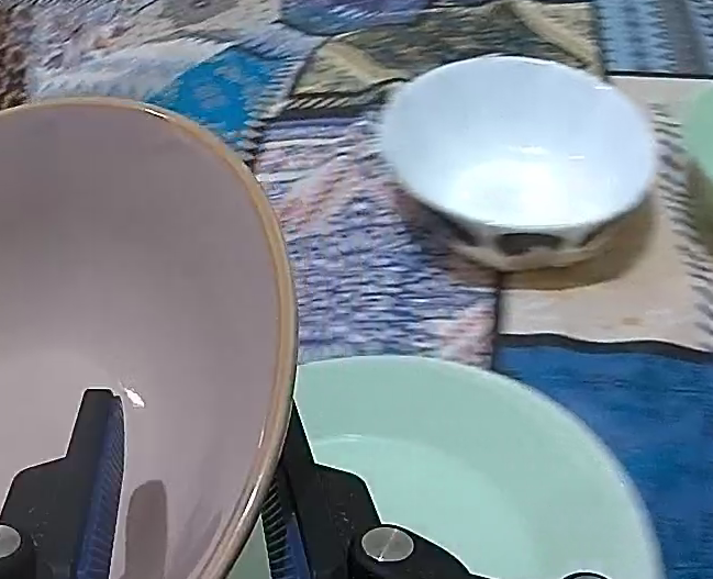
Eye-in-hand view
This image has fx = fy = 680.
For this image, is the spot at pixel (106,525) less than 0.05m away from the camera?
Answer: No
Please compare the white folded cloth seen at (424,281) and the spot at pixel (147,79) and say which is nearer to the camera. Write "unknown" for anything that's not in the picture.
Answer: unknown
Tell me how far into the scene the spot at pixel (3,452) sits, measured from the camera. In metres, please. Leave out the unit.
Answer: 0.143
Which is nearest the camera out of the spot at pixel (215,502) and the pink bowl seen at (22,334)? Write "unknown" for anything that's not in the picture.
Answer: spot at pixel (215,502)
